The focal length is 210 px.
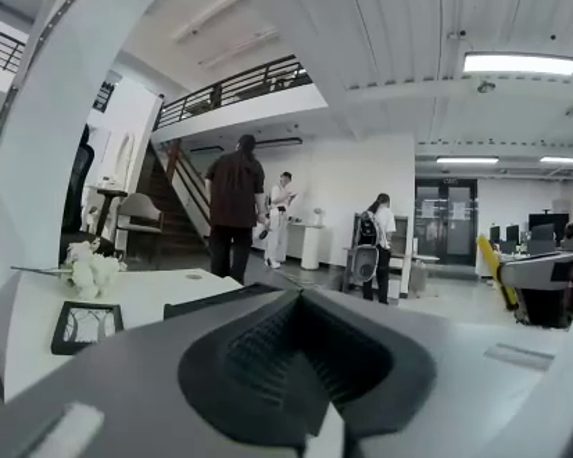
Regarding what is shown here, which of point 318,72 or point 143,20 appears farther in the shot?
point 143,20

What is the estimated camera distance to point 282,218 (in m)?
3.416

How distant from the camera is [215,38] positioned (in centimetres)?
423.2

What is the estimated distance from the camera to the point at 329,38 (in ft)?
4.998

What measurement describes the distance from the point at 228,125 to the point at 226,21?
343.9cm

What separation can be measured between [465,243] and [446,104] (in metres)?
3.822

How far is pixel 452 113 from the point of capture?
7.517 ft

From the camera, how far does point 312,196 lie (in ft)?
12.647

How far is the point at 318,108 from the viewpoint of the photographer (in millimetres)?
2563

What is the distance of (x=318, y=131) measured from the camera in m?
3.696

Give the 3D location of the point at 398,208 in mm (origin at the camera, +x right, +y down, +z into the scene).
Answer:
(1884, -287, 3202)

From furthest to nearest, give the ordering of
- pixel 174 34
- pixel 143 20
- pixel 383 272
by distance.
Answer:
1. pixel 174 34
2. pixel 143 20
3. pixel 383 272

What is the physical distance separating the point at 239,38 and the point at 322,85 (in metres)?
4.542

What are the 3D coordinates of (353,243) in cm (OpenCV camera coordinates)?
(112.2, 26.9, 345.4)

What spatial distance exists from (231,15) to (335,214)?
553.6 cm

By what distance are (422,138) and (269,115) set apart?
2.937 metres

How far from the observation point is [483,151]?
2.927 m

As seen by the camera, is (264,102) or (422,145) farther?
(422,145)

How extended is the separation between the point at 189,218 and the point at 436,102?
4.481 meters

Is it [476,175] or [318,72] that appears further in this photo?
[476,175]

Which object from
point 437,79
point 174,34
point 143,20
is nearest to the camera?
point 437,79

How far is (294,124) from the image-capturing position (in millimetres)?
3539

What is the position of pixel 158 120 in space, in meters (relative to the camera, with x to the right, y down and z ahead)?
(-3.652, -2.881, 4.820)
